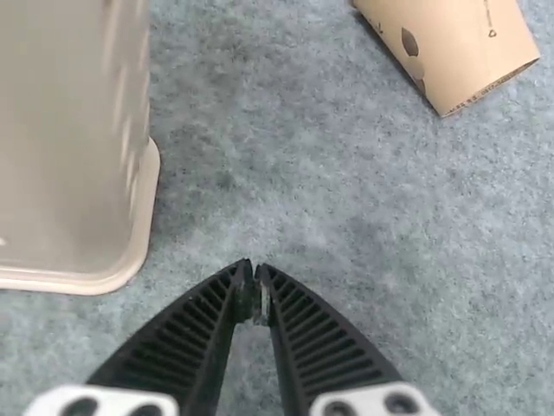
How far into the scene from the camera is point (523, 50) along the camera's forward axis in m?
0.186

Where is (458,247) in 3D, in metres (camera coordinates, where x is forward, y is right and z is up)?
(0.200, 0.094, -0.022)

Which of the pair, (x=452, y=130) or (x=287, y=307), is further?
(x=452, y=130)

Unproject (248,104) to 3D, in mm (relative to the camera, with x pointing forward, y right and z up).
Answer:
(197, -12, 50)

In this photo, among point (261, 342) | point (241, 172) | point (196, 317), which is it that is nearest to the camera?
point (196, 317)

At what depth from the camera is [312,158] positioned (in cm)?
19.5

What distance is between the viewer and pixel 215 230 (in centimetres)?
17.0

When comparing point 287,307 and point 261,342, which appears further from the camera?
point 261,342

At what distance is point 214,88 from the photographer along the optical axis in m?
0.195

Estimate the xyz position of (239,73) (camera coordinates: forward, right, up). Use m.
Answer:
(0.202, -0.017, 0.067)

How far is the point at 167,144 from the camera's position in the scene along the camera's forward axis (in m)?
0.178

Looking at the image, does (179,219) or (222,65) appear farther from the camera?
(222,65)

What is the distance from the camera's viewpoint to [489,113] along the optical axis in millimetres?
241

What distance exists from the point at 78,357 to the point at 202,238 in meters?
0.062

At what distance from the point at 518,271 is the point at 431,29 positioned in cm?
13.1

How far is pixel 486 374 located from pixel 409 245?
67 mm

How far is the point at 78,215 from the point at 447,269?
16.6 centimetres

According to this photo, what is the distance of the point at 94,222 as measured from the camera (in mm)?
111

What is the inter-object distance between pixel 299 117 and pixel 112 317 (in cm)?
12.6

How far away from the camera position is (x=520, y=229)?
0.215m

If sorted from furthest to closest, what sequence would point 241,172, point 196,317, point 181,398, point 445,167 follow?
point 445,167 > point 241,172 > point 196,317 > point 181,398

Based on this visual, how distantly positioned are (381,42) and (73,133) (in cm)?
20.9

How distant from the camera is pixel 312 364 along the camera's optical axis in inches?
3.46
